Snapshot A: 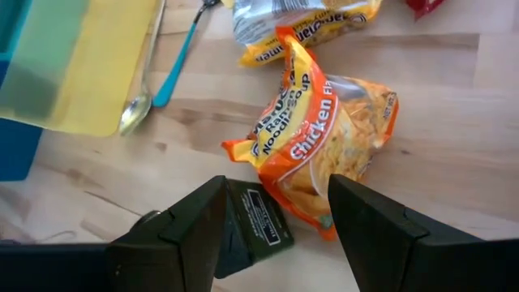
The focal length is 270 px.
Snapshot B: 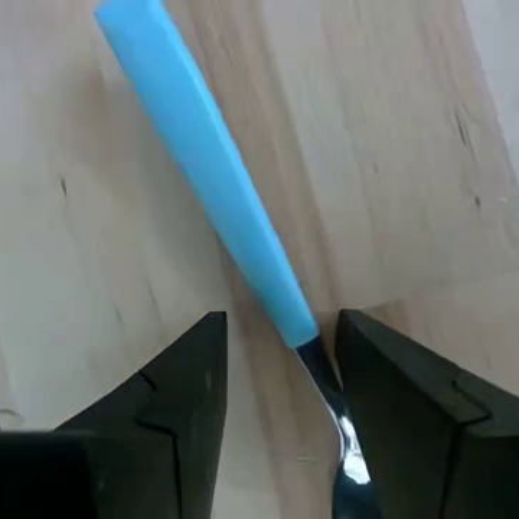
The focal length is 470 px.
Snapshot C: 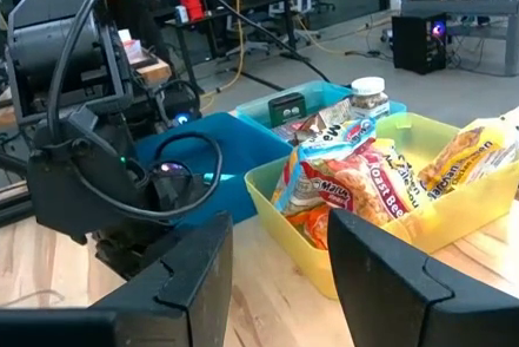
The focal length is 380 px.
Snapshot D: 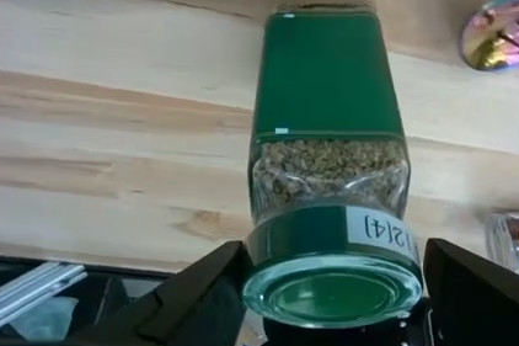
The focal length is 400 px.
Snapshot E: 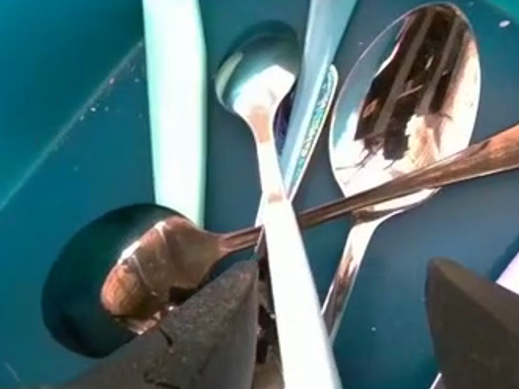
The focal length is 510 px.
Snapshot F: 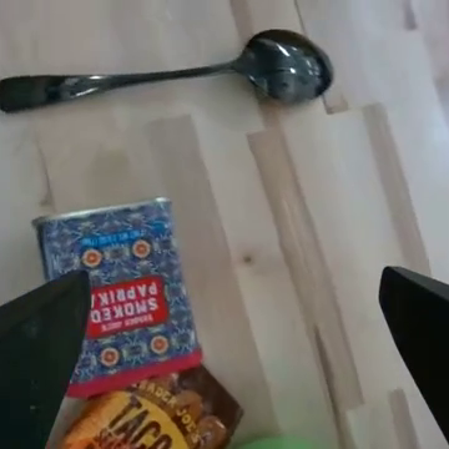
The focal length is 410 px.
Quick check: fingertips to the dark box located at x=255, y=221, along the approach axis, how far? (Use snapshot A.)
5.9 cm
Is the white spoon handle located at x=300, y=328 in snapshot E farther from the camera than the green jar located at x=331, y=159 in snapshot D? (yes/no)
yes
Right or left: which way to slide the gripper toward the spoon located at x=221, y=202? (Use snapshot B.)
left
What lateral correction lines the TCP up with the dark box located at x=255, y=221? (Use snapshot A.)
1.2 cm to the left
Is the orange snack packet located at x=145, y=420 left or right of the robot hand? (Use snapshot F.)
left
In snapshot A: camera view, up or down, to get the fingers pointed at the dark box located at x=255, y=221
down
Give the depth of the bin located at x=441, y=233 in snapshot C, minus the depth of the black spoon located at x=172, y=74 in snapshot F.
12.5 cm
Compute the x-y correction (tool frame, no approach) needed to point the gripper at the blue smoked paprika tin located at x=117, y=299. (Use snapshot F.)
5.1 cm to the left, then 4.3 cm down
